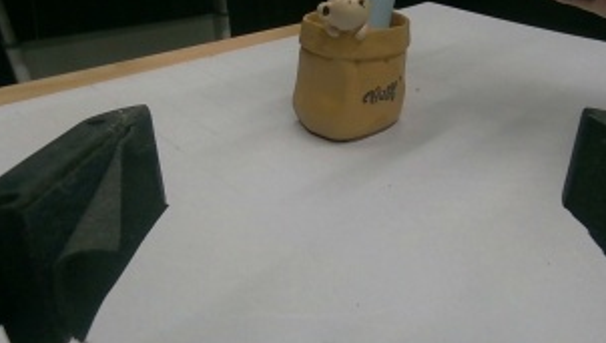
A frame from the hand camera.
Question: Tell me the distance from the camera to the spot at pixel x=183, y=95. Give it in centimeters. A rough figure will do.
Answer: 38 cm

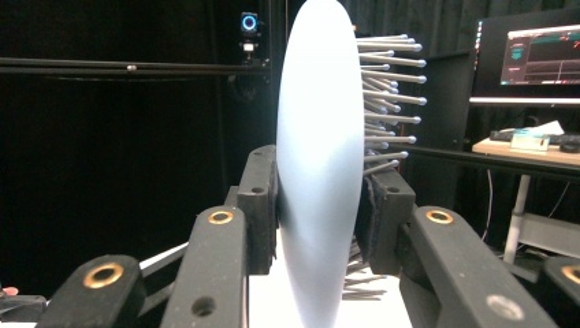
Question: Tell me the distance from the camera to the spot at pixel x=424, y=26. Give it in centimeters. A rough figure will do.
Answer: 184 cm

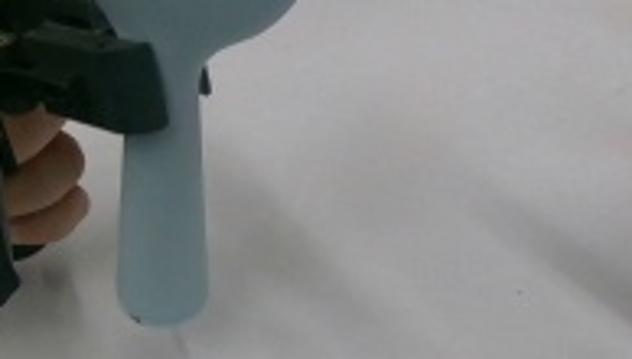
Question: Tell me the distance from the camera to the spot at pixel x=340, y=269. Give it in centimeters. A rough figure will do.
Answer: 28 cm

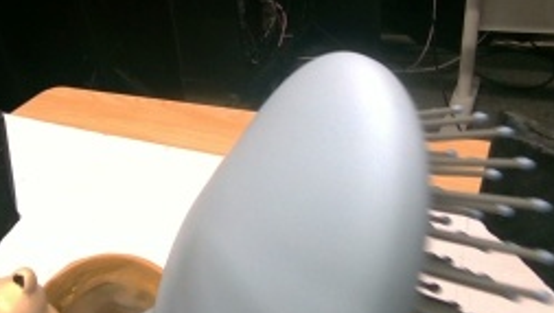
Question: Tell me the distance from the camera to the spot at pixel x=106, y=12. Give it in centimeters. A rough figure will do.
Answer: 138 cm

